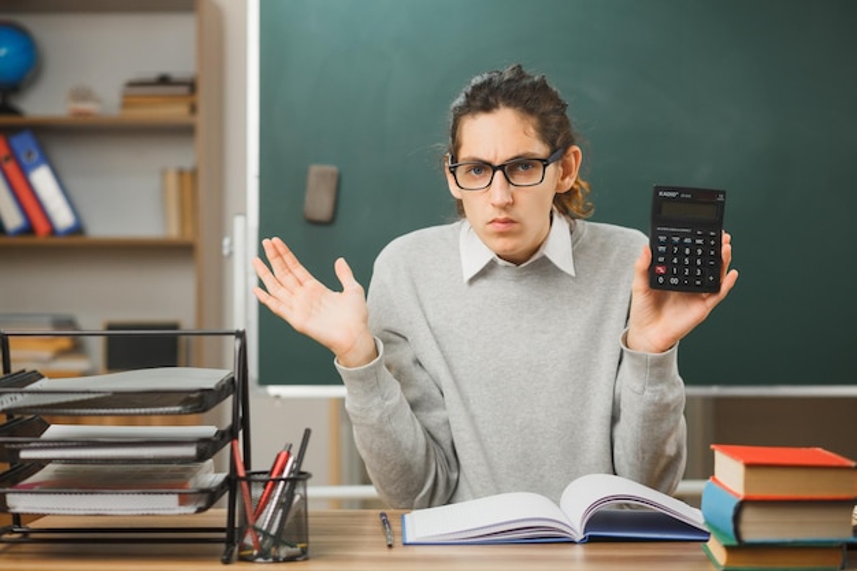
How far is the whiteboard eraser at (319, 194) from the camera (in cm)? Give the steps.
Opposite edges: (324, 164), (318, 224)
True size ≈ 16.5 cm
Size in pixels = √((324 − 318)² + (224 − 164)²) = 60 px
Focal length ≈ 940 px
Depth = focal length × true size ÷ size in pixels = 940 × 16.5 ÷ 60 = 258.5 cm
